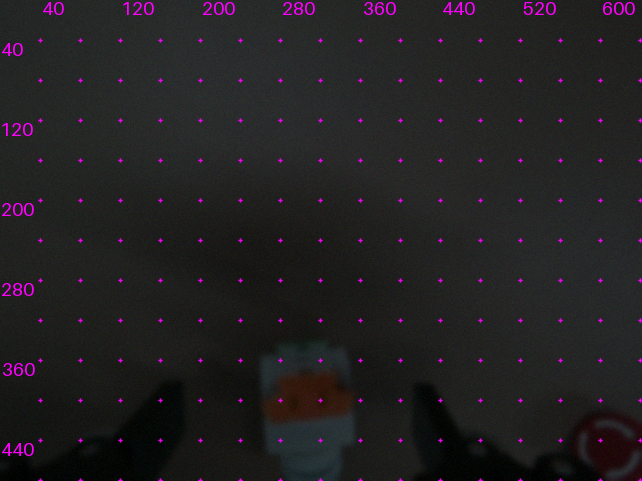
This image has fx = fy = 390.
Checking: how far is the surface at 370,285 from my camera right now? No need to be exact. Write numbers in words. seventeen centimetres
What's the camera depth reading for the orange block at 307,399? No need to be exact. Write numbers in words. fifteen centimetres
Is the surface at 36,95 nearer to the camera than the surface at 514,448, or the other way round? the surface at 36,95
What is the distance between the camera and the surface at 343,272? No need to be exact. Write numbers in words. seventeen centimetres
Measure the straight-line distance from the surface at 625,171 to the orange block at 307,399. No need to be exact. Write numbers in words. seventeen centimetres
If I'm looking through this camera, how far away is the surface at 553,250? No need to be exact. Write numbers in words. eighteen centimetres
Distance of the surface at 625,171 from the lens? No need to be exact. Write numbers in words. seventeen centimetres
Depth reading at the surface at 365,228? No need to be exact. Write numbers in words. sixteen centimetres
